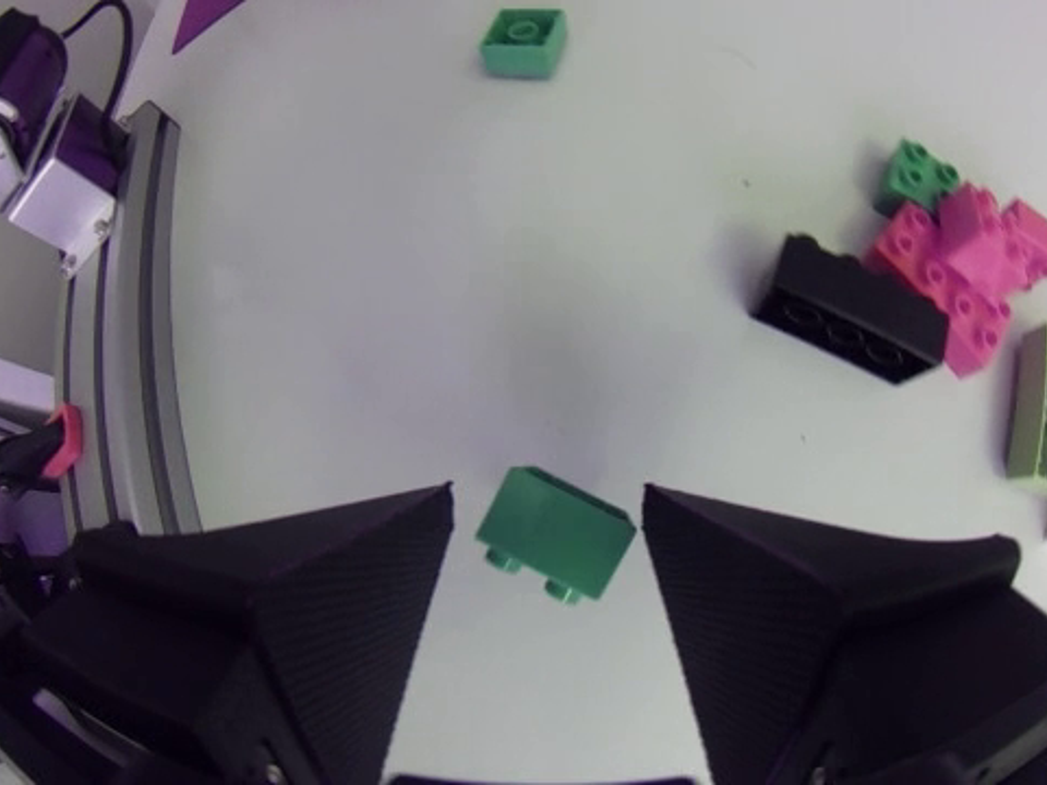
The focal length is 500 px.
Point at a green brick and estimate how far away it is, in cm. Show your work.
Location: (557, 533)
Endpoints: (491, 505), (616, 568)
Apparent span = sqrt((616 - 491)**2 + (568 - 505)**2) = 140 px
Physical span ~ 3.7 cm
Distance = focal length * physical span / apparent span = 500 * 3.7 / 140 = 13.2 cm
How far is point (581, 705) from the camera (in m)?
0.138
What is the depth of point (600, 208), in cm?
18.0
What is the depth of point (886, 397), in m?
0.148
